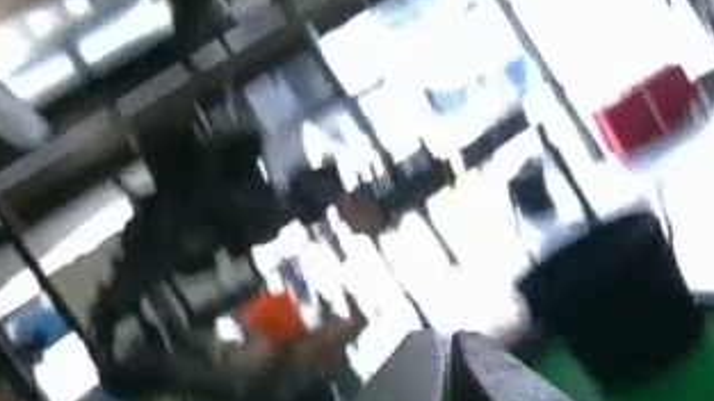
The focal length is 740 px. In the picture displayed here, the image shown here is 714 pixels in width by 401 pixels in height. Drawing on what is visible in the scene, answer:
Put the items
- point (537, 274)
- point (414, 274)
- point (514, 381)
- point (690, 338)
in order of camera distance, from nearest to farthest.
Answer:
point (514, 381) → point (690, 338) → point (537, 274) → point (414, 274)

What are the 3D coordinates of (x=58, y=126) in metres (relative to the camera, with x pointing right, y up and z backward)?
(-1.728, 0.423, -4.407)

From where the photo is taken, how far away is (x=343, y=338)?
172.8cm

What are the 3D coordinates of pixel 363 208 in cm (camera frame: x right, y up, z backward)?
(4.6, -5.3, -449.4)

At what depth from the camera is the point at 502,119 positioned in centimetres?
462.4

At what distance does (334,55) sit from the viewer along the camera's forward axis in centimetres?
464.9

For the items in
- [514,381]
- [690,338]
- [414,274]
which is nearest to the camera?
[514,381]

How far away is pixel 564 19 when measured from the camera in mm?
4624

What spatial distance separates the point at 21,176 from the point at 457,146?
253.9cm

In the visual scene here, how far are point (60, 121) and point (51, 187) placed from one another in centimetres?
40.7

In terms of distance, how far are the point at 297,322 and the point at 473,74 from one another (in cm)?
303.8

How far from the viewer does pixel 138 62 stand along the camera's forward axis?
4.566 meters

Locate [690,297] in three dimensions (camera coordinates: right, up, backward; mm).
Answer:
(279, -81, -603)

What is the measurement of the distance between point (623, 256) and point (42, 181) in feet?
13.811

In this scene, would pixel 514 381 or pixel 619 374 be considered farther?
pixel 619 374

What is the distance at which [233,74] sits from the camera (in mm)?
4635

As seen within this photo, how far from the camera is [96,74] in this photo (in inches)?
178.12

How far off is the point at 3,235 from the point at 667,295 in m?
3.832

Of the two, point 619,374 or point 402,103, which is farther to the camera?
point 402,103

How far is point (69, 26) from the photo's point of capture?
3983 mm

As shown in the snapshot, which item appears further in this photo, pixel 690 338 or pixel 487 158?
pixel 487 158

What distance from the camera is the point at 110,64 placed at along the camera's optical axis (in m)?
4.542

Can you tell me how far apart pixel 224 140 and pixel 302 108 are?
13.162 feet
